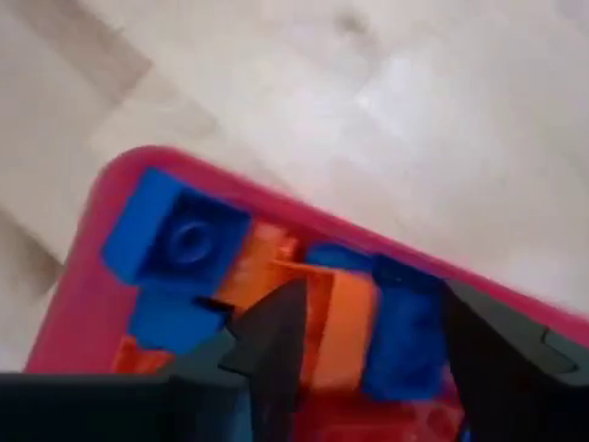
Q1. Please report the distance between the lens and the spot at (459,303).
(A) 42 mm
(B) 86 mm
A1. B

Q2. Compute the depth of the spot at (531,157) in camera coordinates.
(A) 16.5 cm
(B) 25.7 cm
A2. A

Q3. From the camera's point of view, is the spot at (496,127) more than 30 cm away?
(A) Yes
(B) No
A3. B

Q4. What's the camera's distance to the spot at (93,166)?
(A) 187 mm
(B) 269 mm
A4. A

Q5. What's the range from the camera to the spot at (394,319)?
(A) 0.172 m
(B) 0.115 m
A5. B

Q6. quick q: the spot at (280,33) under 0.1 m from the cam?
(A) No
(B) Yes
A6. A

